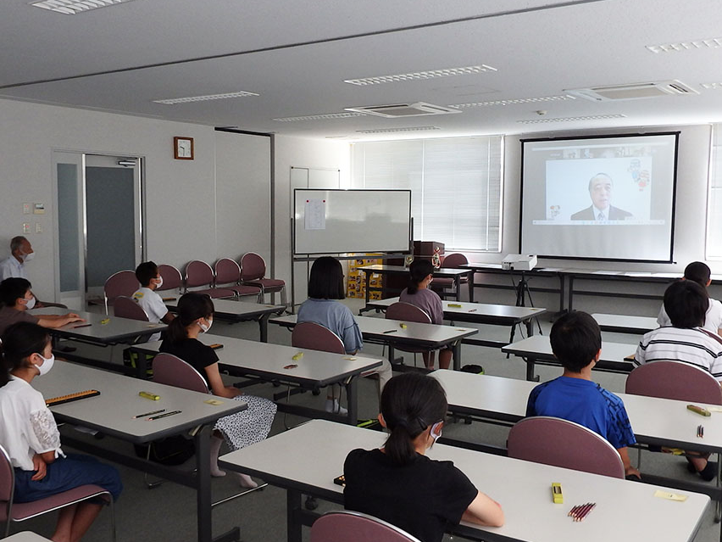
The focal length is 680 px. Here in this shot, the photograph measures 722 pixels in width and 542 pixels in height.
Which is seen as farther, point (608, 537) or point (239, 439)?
point (239, 439)

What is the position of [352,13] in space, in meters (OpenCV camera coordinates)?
(-0.05, -1.50, 4.01)

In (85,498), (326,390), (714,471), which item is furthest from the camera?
(326,390)

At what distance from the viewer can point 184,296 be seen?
158 inches

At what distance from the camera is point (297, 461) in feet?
8.25

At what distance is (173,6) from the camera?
12.7ft

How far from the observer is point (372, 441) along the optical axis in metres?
2.72

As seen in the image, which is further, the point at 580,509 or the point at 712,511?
the point at 712,511

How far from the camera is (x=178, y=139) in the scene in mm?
9361

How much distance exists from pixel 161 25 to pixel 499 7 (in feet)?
6.86

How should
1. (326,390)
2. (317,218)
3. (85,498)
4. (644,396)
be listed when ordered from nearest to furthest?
(85,498) → (644,396) → (326,390) → (317,218)

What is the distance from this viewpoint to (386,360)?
7078 mm

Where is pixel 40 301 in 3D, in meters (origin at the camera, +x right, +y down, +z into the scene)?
(-3.61, 0.34, 7.63)

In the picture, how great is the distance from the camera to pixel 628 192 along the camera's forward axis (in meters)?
9.89

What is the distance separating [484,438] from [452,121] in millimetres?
5428

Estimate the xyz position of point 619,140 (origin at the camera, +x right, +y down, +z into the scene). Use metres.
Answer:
(3.70, -1.87, 9.86)

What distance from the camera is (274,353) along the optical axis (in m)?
4.54

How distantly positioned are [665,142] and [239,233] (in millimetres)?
6281

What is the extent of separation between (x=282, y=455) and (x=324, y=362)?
1694mm

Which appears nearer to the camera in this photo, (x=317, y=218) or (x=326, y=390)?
(x=326, y=390)

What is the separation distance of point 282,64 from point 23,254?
12.7 feet

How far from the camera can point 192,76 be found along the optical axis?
6021 mm

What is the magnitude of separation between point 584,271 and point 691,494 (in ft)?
27.1
